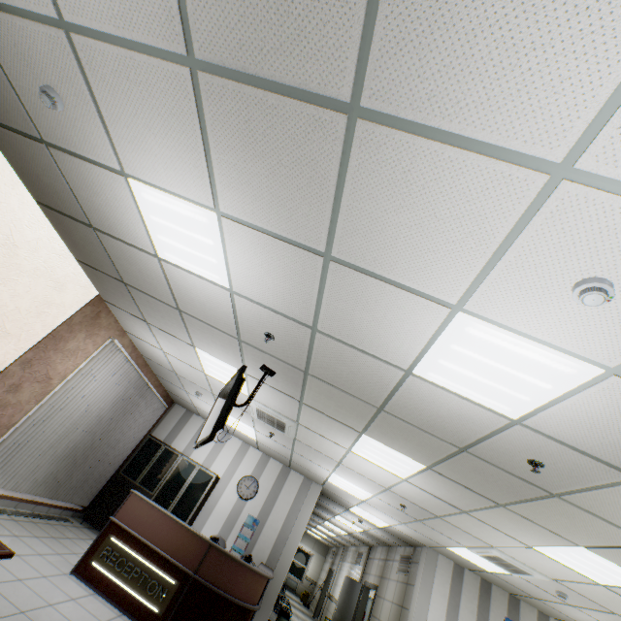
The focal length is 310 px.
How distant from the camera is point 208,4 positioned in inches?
60.5

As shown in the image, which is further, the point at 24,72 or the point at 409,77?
the point at 24,72

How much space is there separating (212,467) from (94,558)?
13.1ft

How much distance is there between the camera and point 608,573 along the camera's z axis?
415 centimetres

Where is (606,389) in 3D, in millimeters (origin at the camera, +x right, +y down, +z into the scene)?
(1991, 531, 2086)

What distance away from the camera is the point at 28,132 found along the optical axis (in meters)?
2.98

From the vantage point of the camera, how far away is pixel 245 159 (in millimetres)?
2084

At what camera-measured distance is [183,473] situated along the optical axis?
7918mm

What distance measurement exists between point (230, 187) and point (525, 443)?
3465mm

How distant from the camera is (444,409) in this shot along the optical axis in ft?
10.3

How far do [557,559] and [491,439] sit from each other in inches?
132

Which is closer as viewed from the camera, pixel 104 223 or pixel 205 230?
pixel 205 230

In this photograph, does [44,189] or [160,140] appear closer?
[160,140]

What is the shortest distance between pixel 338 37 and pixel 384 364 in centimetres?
248

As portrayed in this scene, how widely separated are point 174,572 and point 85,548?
2561 millimetres

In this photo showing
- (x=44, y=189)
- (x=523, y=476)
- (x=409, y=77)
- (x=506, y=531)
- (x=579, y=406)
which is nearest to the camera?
(x=409, y=77)

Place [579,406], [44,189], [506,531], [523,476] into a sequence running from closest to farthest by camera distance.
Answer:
[579,406] < [523,476] < [44,189] < [506,531]

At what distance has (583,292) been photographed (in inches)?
64.4

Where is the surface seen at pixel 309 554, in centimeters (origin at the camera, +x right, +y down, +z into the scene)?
(-10, 1725, 2195)

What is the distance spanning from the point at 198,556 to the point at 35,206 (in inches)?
217

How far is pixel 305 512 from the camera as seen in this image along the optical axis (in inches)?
318

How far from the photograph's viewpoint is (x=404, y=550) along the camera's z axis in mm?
9234

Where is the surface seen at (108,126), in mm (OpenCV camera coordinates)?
(-1592, -1447, 2443)
